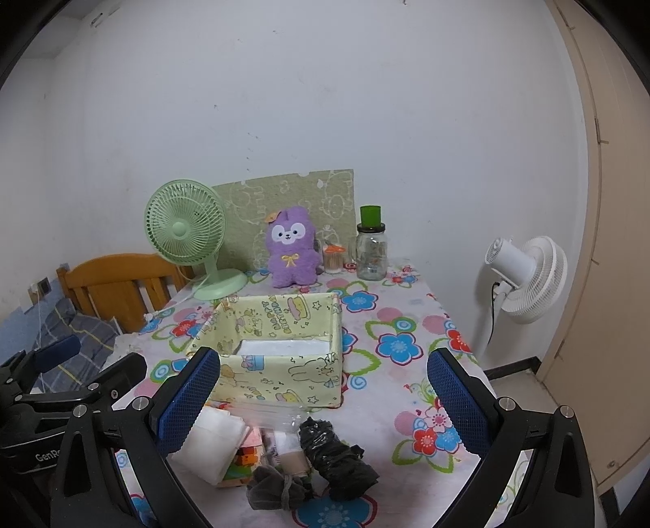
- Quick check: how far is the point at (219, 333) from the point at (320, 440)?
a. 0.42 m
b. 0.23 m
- b
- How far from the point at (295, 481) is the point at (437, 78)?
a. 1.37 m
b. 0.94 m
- b
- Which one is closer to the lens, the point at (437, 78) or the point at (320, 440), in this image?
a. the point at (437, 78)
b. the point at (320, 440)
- b
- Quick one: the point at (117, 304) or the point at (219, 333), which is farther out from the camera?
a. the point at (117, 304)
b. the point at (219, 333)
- a
